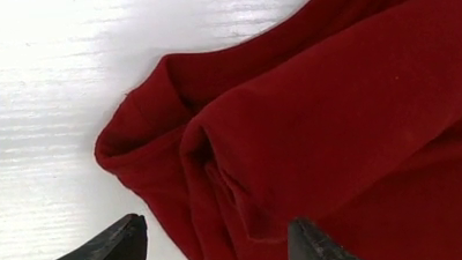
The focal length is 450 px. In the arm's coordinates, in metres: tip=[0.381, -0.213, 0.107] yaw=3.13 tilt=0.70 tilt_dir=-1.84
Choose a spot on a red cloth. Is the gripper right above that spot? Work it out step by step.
Red cloth: pixel (412, 114)
Spot straight below the gripper: (193, 179)
Error right in the image ≈ 0.087 m
Error up in the image ≈ 0.031 m
Image right, in the arm's axes = (cos(yaw), sin(yaw)) = (cos(3.13), sin(3.13)) = (-1.000, 0.012)
Image up, in the arm's axes = (-sin(yaw), cos(yaw)) = (-0.012, -1.000)
Move = error right × image right + error up × image up = 0.087 × (-1.000, 0.012) + 0.031 × (-0.012, -1.000) = (-0.087, -0.030) m
Target = tip + move = (0.381, -0.213) + (-0.087, -0.030) = (0.294, -0.243) m
Length of the move = √((-0.087)² + (-0.030)²) = 0.092 m
Lined up (within 0.02 m)? 0.092 ≥ 0.02, so no
